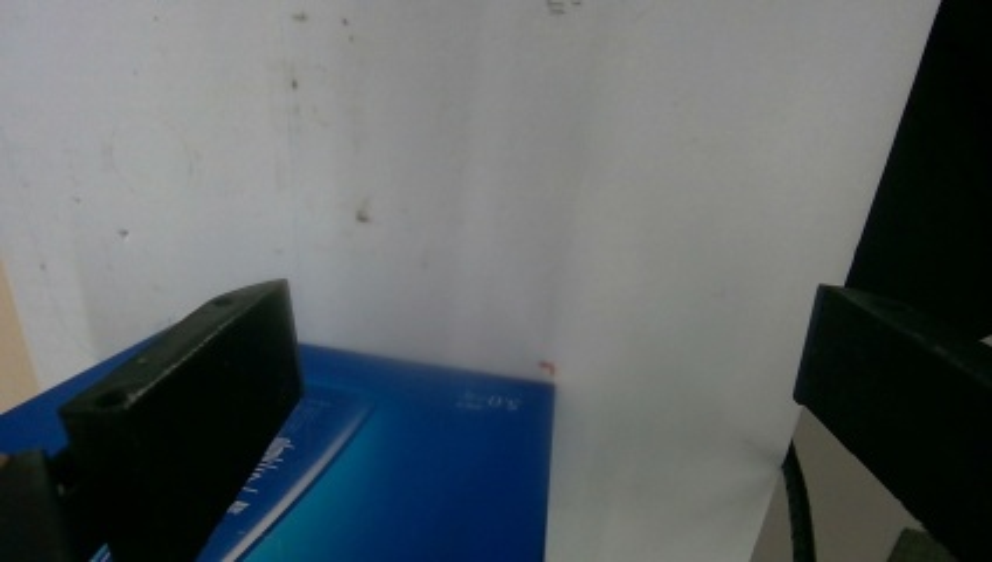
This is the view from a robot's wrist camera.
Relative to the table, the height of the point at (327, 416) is 6.5 centimeters.
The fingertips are 16.0 centimeters off the table.
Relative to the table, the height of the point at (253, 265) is 0.0 centimeters.
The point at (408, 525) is 11.8 centimeters above the table.
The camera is 26.5 centimeters above the table.
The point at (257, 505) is 12.4 centimeters above the table.
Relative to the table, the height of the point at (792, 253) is 0.0 centimeters.
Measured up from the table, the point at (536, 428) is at 4.6 centimeters.
